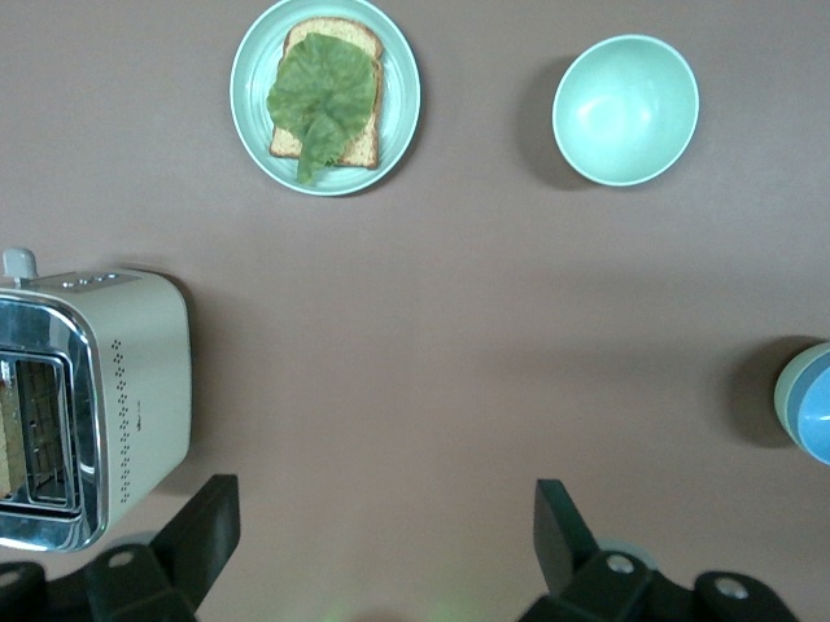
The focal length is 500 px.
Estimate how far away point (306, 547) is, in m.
0.66
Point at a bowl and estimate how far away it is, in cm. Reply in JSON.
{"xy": [627, 103], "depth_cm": 50.6}
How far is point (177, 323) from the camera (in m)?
0.56
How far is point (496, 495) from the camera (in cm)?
62.0
